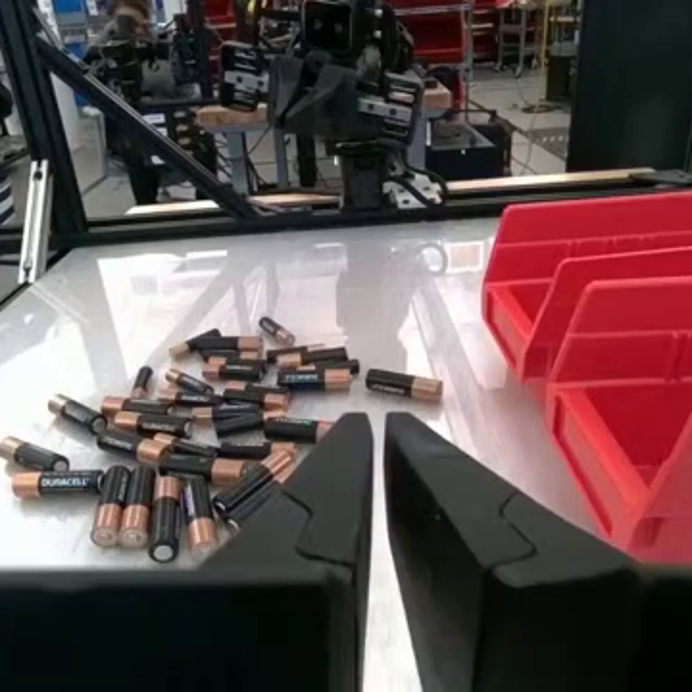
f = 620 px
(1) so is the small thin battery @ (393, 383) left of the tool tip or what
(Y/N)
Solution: N.
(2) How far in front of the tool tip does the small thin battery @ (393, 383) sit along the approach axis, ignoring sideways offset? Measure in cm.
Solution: About 26.7 cm.
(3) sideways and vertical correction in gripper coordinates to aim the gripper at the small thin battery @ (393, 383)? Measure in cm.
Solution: 3.8 cm to the right and 10.9 cm down.
